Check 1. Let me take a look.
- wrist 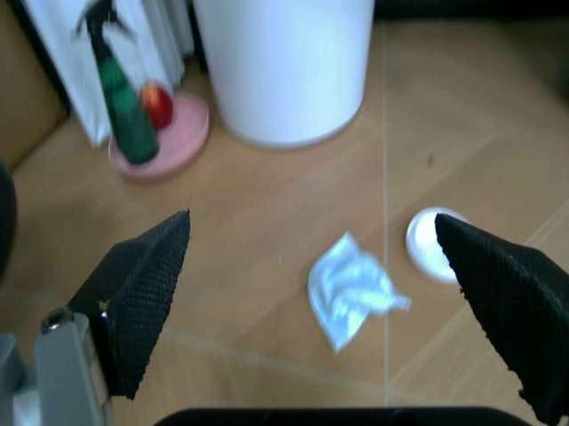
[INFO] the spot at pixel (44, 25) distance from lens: 548 mm
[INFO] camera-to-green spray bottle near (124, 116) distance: 567 mm
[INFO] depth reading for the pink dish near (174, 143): 656 mm
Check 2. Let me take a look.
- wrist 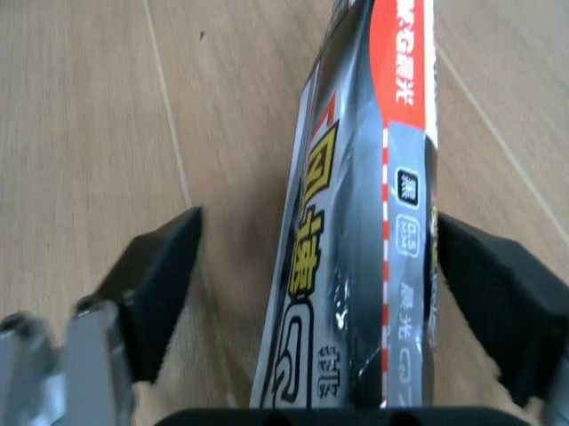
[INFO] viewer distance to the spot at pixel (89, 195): 224 mm
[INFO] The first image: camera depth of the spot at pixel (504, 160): 565 mm
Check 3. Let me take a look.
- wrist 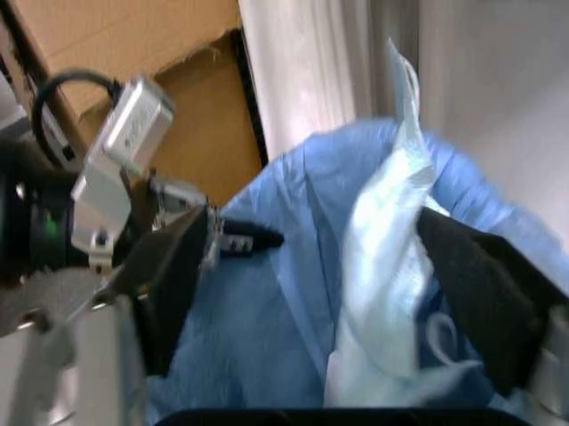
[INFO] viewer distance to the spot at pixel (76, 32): 484 mm
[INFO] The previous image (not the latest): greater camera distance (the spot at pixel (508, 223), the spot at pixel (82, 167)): the spot at pixel (82, 167)
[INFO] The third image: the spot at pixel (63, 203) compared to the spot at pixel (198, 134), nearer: the spot at pixel (63, 203)
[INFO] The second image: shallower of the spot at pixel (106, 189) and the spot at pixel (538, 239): the spot at pixel (538, 239)
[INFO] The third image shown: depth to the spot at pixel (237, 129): 754 mm
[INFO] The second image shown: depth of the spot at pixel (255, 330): 182 mm
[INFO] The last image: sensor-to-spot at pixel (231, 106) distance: 727 mm
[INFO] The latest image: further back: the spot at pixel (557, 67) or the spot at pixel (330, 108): the spot at pixel (330, 108)
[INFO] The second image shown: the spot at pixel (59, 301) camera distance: 201 mm
